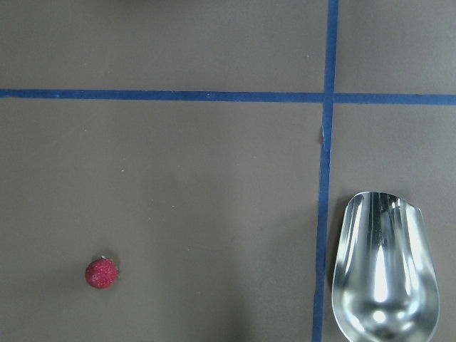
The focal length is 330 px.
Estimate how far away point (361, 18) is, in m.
0.329
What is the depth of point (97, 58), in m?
0.352
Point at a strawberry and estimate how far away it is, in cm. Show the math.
Position in the image: (102, 272)
Opposite edges: (93, 262), (109, 285)
Span in pixels = √((109 − 93)² + (285 − 262)²) = 28 px
Real span ≈ 3.0 cm
Depth = focal length × real span ÷ span in pixels = 330 × 3.0 ÷ 28 = 35.4 cm
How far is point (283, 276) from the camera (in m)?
0.350
